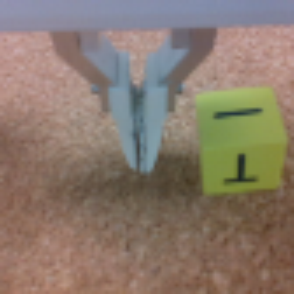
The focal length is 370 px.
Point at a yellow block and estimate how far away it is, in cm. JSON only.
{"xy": [243, 134], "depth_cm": 14.8}
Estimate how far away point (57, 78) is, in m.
0.25
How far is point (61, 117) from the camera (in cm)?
22.1
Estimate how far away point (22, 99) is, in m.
0.24
